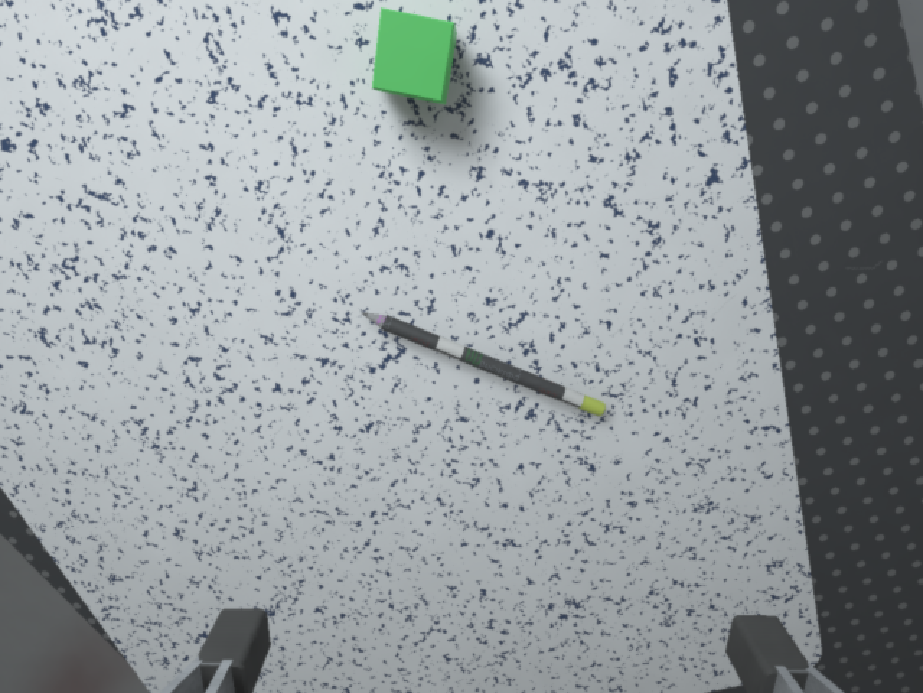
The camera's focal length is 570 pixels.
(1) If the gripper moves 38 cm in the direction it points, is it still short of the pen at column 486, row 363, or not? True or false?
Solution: false
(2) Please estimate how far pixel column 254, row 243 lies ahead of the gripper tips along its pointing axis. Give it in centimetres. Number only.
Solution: 17.3
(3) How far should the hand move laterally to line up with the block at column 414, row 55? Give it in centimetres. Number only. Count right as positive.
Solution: -2.6
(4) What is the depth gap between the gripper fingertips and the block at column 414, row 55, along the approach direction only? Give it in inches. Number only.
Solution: 5.5
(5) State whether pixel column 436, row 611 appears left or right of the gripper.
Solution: left
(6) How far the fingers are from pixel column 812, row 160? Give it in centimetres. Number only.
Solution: 23.9
